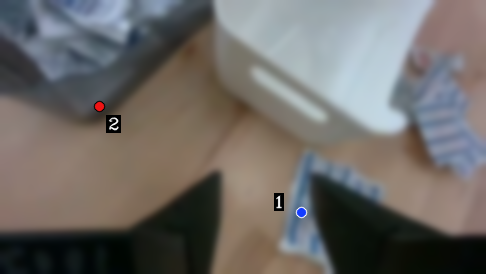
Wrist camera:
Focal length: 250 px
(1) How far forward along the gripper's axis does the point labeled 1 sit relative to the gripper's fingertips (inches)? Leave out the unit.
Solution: 2.8
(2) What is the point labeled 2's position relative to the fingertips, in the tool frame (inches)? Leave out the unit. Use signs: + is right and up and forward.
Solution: [-4.4, 0.7, 2.8]
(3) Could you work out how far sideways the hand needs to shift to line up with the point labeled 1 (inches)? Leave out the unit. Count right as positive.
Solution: 1.4
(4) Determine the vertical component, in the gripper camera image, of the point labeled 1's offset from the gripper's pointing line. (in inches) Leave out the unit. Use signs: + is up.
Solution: -2.7
